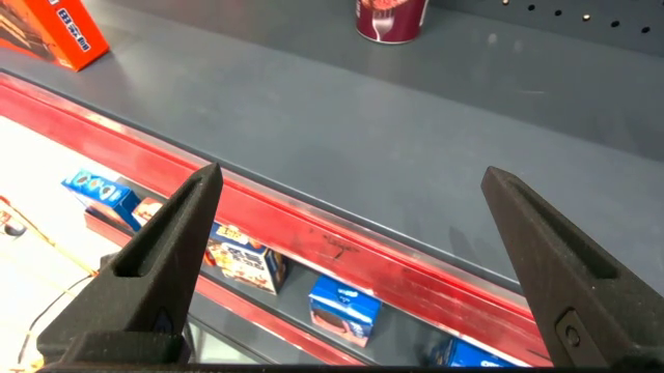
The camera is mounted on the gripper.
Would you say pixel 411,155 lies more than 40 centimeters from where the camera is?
no

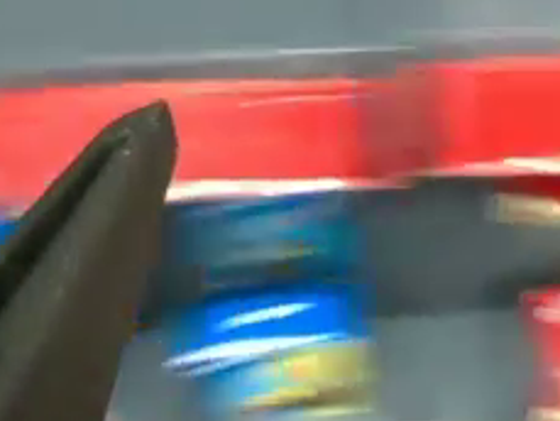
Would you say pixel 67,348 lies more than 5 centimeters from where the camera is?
yes

